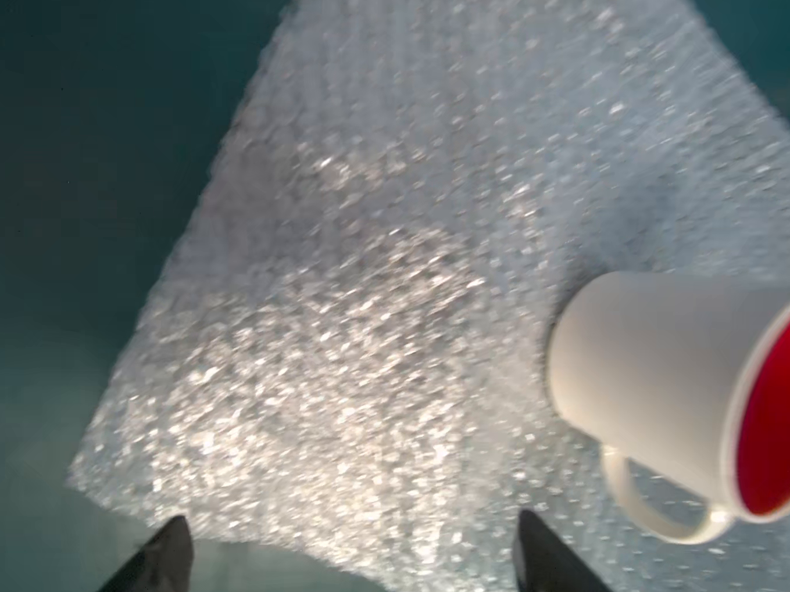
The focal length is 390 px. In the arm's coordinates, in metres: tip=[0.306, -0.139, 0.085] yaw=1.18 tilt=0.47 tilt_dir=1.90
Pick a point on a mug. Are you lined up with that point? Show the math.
Mug: pixel (709, 375)
Spot straight below the gripper: (293, 382)
Offset right in the image: about 0.128 m
Offset up in the image: about 0.013 m
Image right, in the arm's axes = (cos(yaw), sin(yaw)) = (cos(1.18), sin(1.18)) = (0.381, 0.925)
Image up, in the arm's axes = (-sin(yaw), cos(yaw)) = (-0.925, 0.381)
Move = offset right * image right + offset up * image up = 0.128 * (0.381, 0.925) + 0.013 * (-0.925, 0.381) = (0.037, 0.123) m
Target = tip + move = (0.306, -0.139) + (0.037, 0.123) = (0.343, -0.016) m
Distance to move = sqrt(0.037^2 + 0.123^2) = 0.128 m
Lined up (within 0.02 m)? 0.128 >= 0.02, so no
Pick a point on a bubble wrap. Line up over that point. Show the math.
Bubble wrap: pixel (504, 128)
Spot straight below the gripper: (293, 382)
Offset right in the image: about 0.096 m
Offset up in the image: about 0.098 m
Image right, in the arm's axes = (cos(yaw), sin(yaw)) = (cos(1.18), sin(1.18)) = (0.381, 0.925)
Image up, in the arm's axes = (-sin(yaw), cos(yaw)) = (-0.925, 0.381)
Move = offset right * image right + offset up * image up = 0.096 * (0.381, 0.925) + 0.098 * (-0.925, 0.381) = (-0.054, 0.126) m
Target = tip + move = (0.306, -0.139) + (-0.054, 0.126) = (0.252, -0.013) m
Distance to move = sqrt((-0.054)^2 + 0.126^2) = 0.137 m
Lined up before the move (within 0.02 m)? 0.137 >= 0.02, so no
